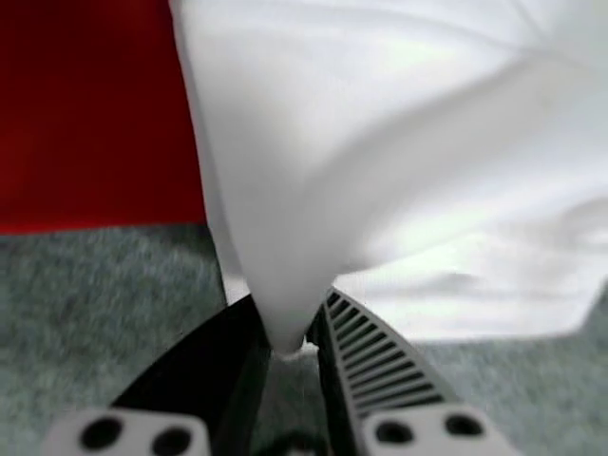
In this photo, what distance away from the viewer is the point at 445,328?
0.505 ft

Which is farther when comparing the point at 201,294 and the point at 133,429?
the point at 201,294

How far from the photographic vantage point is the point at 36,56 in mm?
95

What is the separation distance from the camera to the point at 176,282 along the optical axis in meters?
0.134

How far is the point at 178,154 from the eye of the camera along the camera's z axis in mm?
108

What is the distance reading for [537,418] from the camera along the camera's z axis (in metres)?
0.160

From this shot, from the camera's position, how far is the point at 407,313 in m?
0.152

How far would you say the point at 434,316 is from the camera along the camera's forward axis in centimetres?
15.4

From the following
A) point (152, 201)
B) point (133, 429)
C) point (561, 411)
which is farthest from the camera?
point (561, 411)

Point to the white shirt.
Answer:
(380,142)

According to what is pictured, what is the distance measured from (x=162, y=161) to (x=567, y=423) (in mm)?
171

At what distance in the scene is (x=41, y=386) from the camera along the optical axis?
0.505 ft

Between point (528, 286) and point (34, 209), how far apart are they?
0.153m

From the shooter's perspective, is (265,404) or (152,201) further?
(265,404)

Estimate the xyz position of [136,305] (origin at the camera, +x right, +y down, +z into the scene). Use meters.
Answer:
(-0.051, 0.026, 0.138)

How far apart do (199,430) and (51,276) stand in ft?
0.278

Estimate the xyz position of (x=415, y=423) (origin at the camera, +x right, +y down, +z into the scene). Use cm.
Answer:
(2.2, 3.7, 8.0)

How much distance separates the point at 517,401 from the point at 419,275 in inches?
2.28
